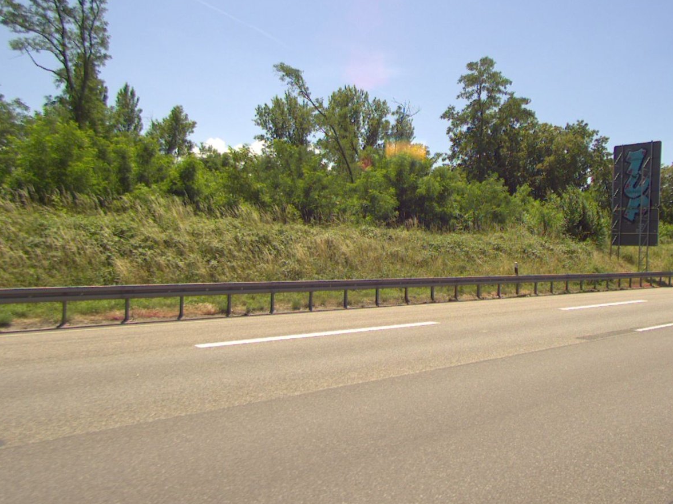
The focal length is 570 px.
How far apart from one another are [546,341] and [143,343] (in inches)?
277

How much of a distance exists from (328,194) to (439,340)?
79.8 ft

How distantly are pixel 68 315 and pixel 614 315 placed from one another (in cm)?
1328

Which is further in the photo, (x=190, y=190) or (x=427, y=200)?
(x=427, y=200)

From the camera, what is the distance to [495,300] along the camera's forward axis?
765 inches

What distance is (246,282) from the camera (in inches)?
605

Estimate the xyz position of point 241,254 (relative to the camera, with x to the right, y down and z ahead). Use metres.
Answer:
(-3.01, 0.08, 18.26)

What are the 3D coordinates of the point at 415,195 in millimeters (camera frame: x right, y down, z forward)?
(4213, -2927, 30142)

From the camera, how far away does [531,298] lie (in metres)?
20.3

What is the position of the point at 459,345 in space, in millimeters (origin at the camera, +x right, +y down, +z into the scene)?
(2084, 1519, 9490)

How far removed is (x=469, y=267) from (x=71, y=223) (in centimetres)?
1546

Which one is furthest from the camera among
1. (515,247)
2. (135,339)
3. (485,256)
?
(515,247)

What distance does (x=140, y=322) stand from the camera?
13.4m

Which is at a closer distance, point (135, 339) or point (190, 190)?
point (135, 339)

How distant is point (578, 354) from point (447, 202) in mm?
24417

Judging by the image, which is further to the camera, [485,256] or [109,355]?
[485,256]

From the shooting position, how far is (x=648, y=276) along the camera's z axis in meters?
33.7

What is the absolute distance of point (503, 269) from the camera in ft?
81.8

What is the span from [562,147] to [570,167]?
2471 mm

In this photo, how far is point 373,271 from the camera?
68.5 feet

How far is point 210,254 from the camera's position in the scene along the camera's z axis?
58.2 ft

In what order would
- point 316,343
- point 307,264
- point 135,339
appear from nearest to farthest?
point 316,343 → point 135,339 → point 307,264

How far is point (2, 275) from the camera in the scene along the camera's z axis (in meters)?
13.6
